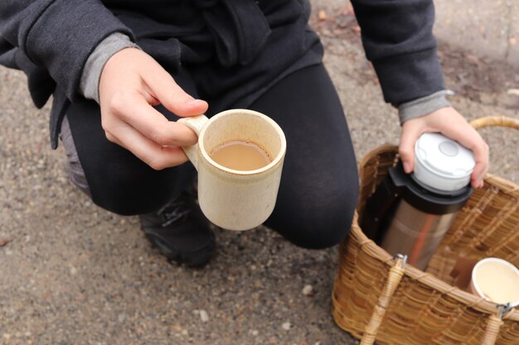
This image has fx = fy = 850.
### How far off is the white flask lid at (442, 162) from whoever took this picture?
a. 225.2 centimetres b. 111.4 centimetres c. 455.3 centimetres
b

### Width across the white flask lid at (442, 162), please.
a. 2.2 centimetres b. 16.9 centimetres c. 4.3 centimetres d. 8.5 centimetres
d

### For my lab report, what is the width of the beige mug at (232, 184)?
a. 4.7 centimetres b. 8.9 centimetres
b

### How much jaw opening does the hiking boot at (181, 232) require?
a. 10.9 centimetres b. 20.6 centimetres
a

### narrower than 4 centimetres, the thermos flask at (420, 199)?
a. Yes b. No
b

